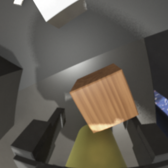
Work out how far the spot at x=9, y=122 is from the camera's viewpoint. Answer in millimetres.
Approx. 185 millimetres
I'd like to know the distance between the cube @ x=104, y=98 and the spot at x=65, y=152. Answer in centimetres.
Approx. 17.6 centimetres
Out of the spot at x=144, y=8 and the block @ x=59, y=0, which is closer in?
The block @ x=59, y=0
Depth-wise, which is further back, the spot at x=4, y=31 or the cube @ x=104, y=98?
The spot at x=4, y=31
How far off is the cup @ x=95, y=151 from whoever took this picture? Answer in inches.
Approx. 4.7 inches
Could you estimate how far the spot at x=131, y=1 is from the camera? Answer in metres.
Approx. 0.130 metres
